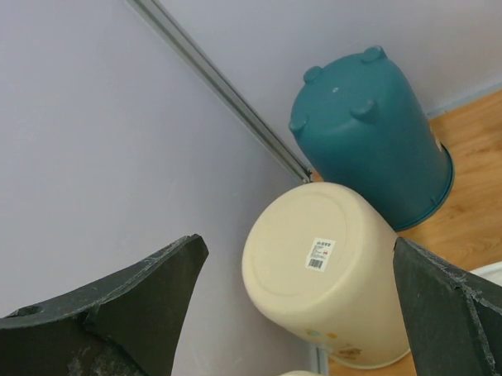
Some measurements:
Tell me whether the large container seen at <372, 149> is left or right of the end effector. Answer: right
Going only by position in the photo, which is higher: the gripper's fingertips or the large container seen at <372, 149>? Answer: the large container seen at <372, 149>
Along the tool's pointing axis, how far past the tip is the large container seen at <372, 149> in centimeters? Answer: 32cm
